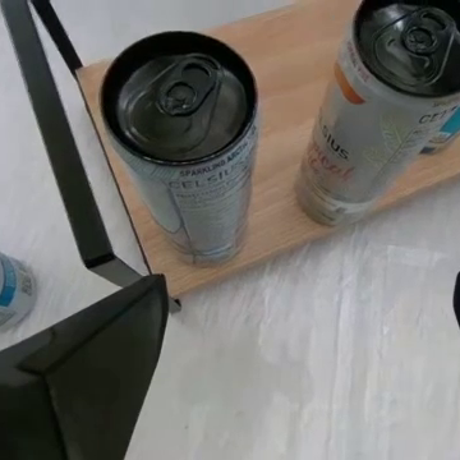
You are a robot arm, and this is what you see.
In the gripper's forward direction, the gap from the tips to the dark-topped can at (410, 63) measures 7.6 centimetres.
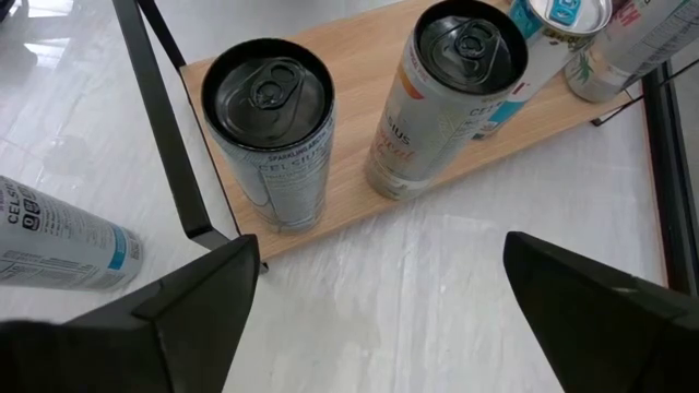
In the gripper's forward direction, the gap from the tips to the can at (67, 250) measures 9.3 centimetres.
